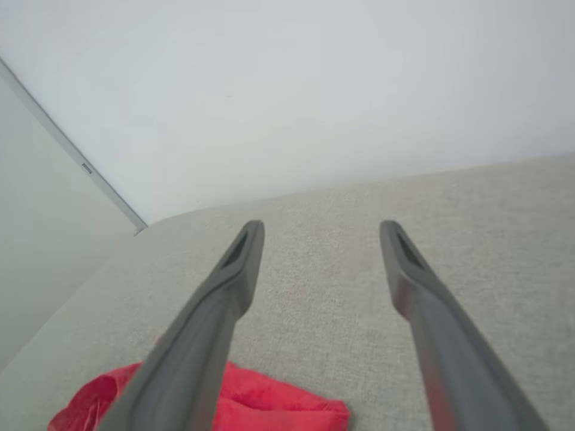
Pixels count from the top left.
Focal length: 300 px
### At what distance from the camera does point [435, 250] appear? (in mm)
269 millimetres

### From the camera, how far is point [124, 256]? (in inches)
24.7 inches

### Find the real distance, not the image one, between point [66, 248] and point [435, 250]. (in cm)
109.8 centimetres

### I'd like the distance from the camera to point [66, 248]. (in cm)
97.5 centimetres

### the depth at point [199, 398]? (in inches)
2.3 inches

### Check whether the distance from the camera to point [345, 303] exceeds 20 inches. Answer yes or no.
No

